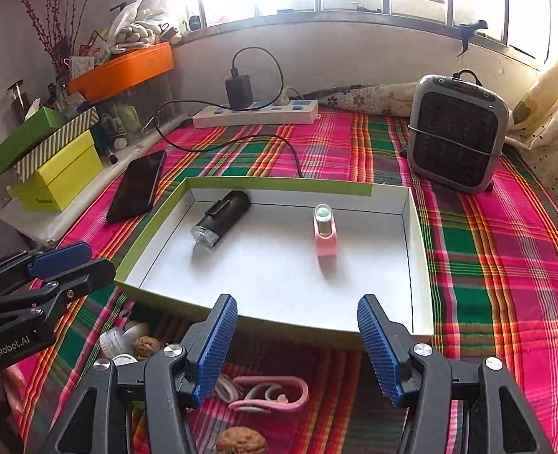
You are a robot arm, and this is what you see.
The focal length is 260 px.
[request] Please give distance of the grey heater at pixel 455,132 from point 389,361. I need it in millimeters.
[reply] 267 mm.
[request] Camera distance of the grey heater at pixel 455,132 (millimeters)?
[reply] 221 mm.
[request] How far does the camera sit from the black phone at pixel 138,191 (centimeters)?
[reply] 32.7 cm.
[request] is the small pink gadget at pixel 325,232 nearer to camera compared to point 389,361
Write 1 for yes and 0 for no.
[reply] 0
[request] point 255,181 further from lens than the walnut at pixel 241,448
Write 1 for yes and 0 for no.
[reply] 1
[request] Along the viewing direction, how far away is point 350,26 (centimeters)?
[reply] 39.3 cm.
